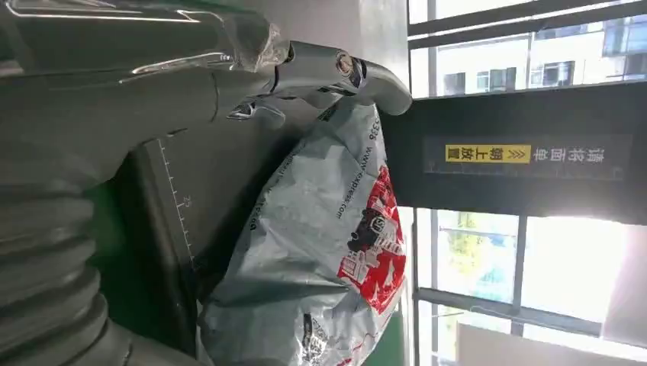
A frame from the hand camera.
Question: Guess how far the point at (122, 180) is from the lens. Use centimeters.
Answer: The depth is 18.7 cm.

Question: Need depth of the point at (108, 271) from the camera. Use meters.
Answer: 0.194 m or so.

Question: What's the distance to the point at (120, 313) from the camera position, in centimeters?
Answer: 20.2 cm, roughly.

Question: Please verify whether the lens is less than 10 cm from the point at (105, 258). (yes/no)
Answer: No.

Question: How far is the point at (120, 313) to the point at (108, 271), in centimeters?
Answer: My estimate is 3.0 cm.

